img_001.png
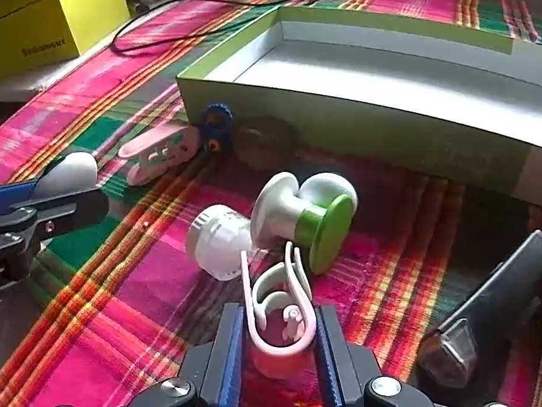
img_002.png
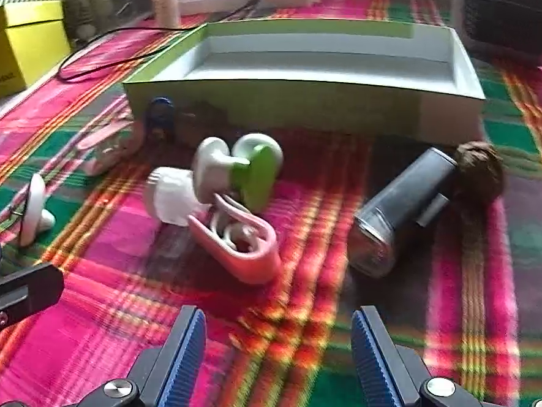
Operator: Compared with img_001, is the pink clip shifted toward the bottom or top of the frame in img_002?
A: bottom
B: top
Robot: A
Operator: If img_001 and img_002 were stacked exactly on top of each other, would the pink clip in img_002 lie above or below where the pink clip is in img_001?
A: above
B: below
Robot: B
